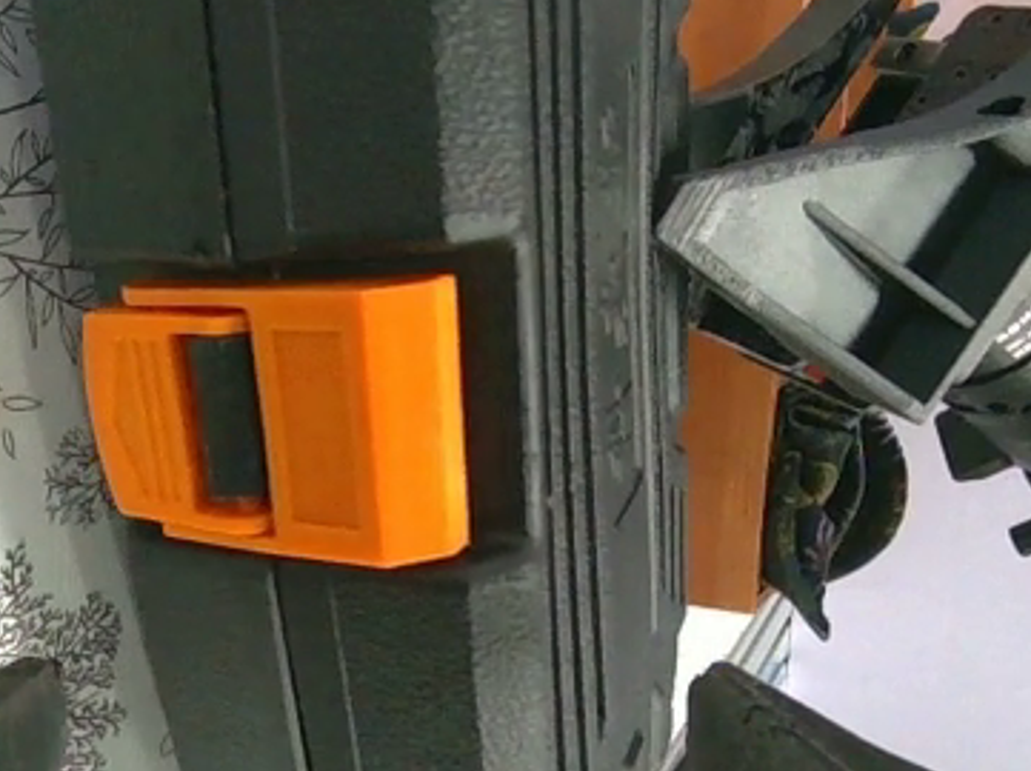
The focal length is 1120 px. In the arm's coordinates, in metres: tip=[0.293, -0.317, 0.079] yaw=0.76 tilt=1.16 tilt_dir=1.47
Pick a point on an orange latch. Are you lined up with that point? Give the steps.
Orange latch: pixel (267, 418)
Where the gripper would land, going straight down: (281, 660)
Error right in the image: about -0.007 m
Error up in the image: about 0.036 m
Image right, in the arm's axes = (cos(yaw), sin(yaw)) = (cos(0.76), sin(0.76)) = (0.725, 0.689)
Image up, in the arm's axes = (-sin(yaw), cos(yaw)) = (-0.689, 0.725)
Move = error right * image right + error up * image up = -0.007 * (0.725, 0.689) + 0.036 * (-0.689, 0.725) = (-0.030, 0.021) m
New position = tip + move = (0.293, -0.317) + (-0.030, 0.021) = (0.263, -0.296) m
Length of the move = sqrt((-0.030)^2 + 0.021^2) = 0.037 m
Lined up (within 0.02 m)? 0.037 >= 0.02, so no
